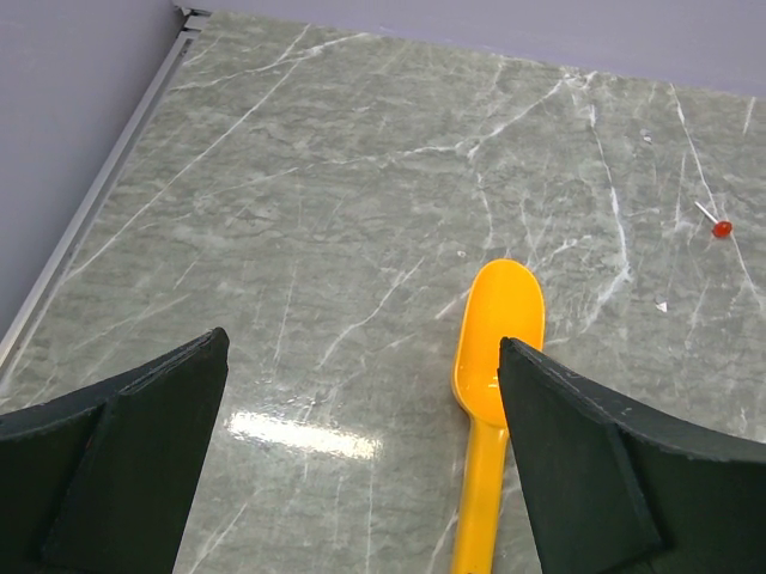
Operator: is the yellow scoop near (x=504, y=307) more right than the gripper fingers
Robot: yes
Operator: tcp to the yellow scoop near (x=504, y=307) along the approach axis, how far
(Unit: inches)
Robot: 4.9 inches ahead.
